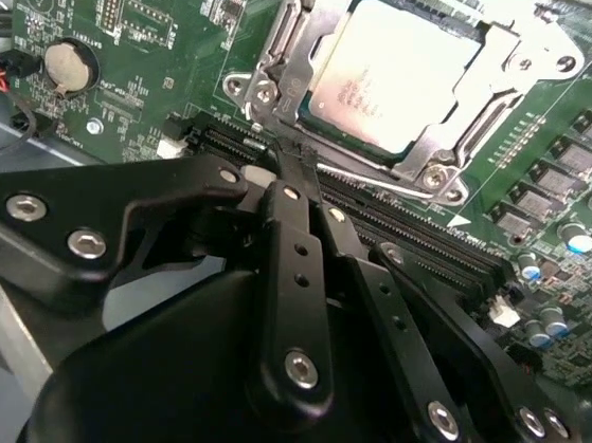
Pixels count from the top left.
Q1. With x counting up from the image's left edge, would assigning the coin battery at (67,67)'s x to the cpu by mistake give an x that is too small or too large?
A1. Too small.

Q2. From the camera's view, would pushing the coin battery at (67,67) on its left side make it slide toward the cpu?
A2. Yes.

